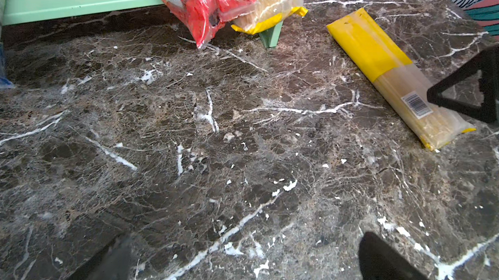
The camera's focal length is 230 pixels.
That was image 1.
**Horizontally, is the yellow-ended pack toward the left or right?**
right

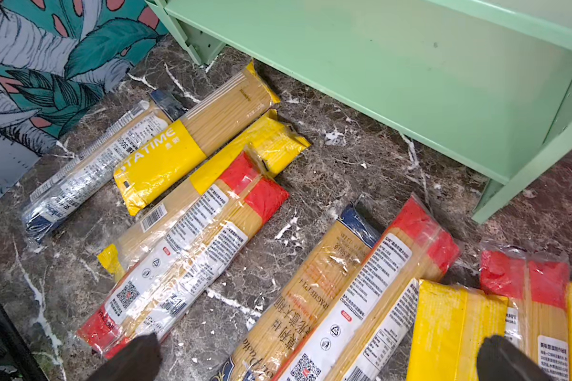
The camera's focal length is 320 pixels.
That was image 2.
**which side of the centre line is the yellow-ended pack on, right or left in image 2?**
left

